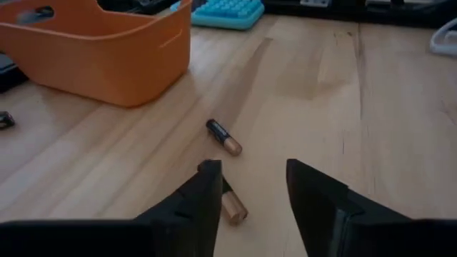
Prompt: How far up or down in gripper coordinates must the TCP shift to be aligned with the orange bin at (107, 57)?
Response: Up: 1.9 inches.

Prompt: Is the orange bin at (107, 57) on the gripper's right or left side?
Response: Left.

